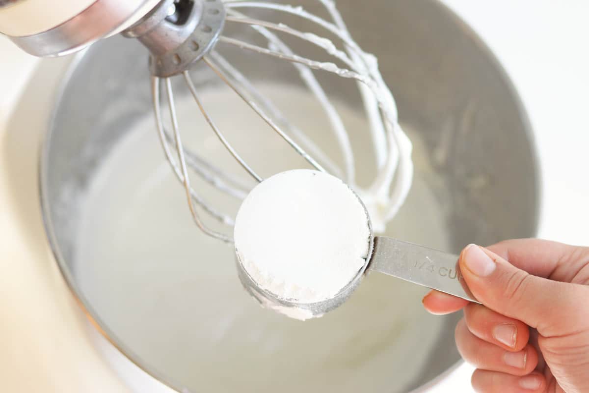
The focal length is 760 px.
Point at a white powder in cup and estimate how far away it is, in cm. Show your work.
Pixel: (302, 235)
Edge pixels: (235, 224), (369, 247)
Span in pixels = sqrt((369 - 235)^2 + (247 - 224)^2) = 136 px
Actual span ≈ 5.5 cm
Distance from the camera = focal length * actual span / span in pixels = 760 * 5.5 / 136 = 30.7 cm
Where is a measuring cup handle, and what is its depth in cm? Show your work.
Pixel: (419, 266)
Edge pixels: (374, 249), (479, 302)
Span in pixels = sqrt((479 - 374)^2 + (302 - 249)^2) = 118 px
Actual span ≈ 4.8 cm
Distance from the camera = focal length * actual span / span in pixels = 760 * 4.8 / 118 = 30.9 cm
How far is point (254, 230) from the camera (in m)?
0.31
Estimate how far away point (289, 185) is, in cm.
32.0
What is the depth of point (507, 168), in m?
0.45
